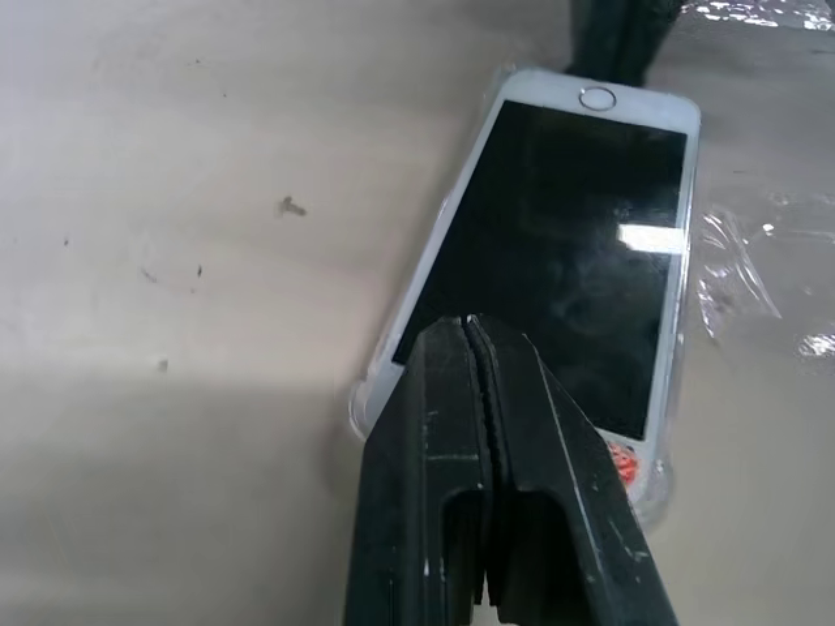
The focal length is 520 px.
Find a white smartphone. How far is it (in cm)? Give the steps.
Position in the image: (557, 240)
Edges: (427, 243), (681, 305)
Apparent size = sqrt((681 - 427)**2 + (305 - 243)**2) = 261 px
True size ~ 5.8 cm
Distance = focal length * true size / apparent size = 520 * 5.8 / 261 = 11.6 cm
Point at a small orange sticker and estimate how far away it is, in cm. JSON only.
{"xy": [624, 450], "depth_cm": 9.4}
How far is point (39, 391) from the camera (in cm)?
10.3
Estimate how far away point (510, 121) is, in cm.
14.1
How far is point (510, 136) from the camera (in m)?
0.139
